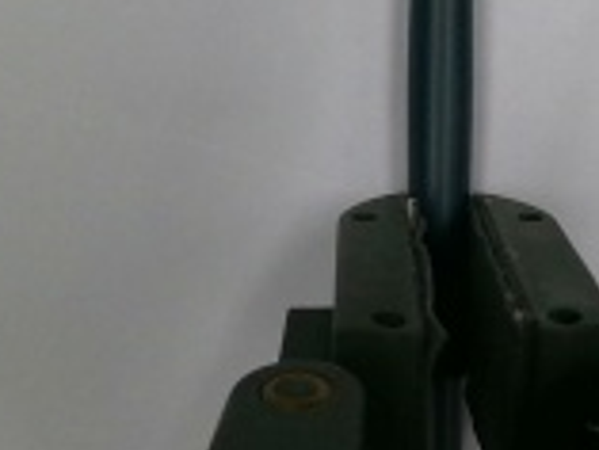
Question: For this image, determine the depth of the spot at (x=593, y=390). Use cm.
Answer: 7.3 cm.

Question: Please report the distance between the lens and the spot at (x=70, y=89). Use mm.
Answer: 112 mm.

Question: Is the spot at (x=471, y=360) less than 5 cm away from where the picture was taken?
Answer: Nope.

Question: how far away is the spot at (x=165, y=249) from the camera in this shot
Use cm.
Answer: 11.2 cm.

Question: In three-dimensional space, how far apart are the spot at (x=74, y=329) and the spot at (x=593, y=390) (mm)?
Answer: 70 mm.

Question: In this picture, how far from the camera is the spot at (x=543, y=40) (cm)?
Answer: 10.5 cm.

